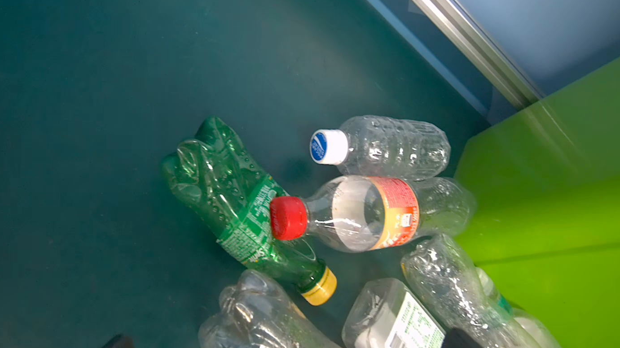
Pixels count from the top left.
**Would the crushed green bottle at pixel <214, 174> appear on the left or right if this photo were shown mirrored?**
right

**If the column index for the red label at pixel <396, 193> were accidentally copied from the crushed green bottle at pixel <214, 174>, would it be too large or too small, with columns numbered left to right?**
too small

